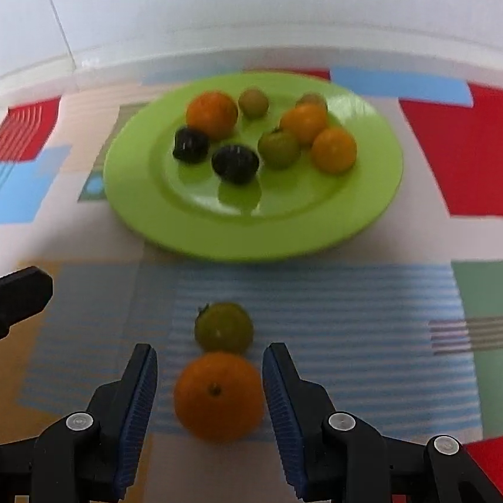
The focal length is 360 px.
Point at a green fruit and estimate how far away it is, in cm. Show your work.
Location: (223, 327)
Endpoints: (194, 325), (254, 330)
Apparent span = sqrt((254 - 194)^2 + (330 - 325)^2) = 60 px
Physical span ≈ 2.9 cm
Distance = focal length * physical span / apparent span = 360 * 2.9 / 60 = 17.4 cm
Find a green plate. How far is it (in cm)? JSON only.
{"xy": [263, 246], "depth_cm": 19.7}
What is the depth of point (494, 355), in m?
0.150
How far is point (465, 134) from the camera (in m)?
0.254
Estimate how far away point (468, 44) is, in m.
0.263
